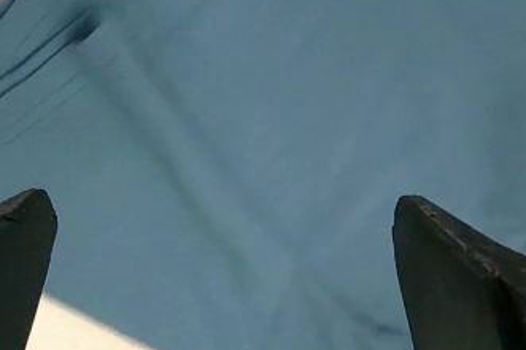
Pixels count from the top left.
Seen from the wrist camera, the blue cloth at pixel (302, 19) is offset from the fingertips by 29 mm right.
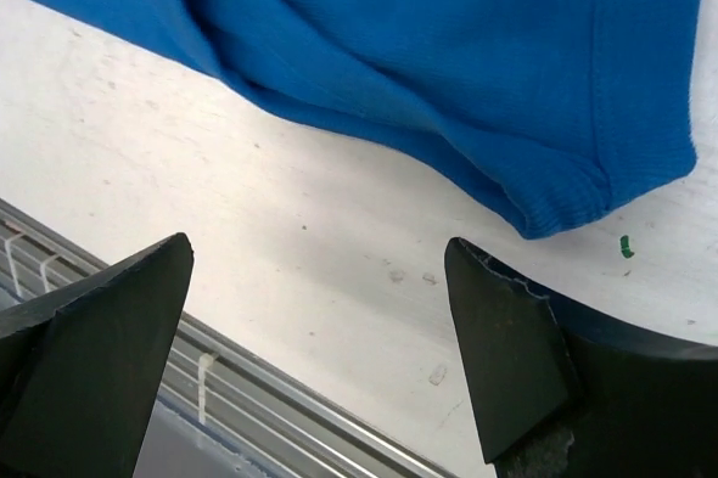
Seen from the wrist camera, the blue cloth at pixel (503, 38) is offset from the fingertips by 58 mm right.
